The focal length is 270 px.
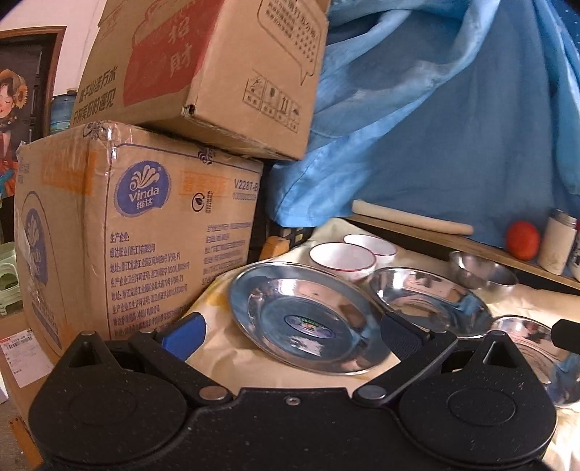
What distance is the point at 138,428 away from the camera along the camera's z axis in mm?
42

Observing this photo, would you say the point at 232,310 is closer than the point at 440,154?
Yes

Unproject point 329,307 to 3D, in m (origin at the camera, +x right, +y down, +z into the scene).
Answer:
(0.040, 0.061, 0.289)

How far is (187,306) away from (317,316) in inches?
5.12

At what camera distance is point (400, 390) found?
6.0 cm

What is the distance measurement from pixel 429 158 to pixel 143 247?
467 mm

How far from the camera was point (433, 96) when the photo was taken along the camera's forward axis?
0.385m

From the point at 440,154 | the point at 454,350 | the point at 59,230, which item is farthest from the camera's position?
the point at 440,154

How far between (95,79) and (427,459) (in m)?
0.368

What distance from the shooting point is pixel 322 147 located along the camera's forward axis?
33.1 cm

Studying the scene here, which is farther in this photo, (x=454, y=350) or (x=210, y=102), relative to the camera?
(x=210, y=102)

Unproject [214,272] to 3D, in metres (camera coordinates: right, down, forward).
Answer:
(-0.080, 0.022, 0.270)

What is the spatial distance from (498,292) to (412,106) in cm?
29.9

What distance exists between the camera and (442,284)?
12.57 inches

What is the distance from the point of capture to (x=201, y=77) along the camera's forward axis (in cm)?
14.1

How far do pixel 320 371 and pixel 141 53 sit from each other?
0.965ft

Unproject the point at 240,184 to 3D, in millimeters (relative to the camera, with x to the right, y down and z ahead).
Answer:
(-56, -70, 279)

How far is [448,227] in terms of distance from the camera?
1.383 ft

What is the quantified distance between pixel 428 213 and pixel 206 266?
410mm

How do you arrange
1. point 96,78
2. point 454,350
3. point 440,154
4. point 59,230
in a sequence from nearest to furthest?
point 454,350 → point 59,230 → point 96,78 → point 440,154

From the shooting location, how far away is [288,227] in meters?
0.408

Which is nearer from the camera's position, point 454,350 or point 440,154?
point 454,350

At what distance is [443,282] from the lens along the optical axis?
1.051 feet
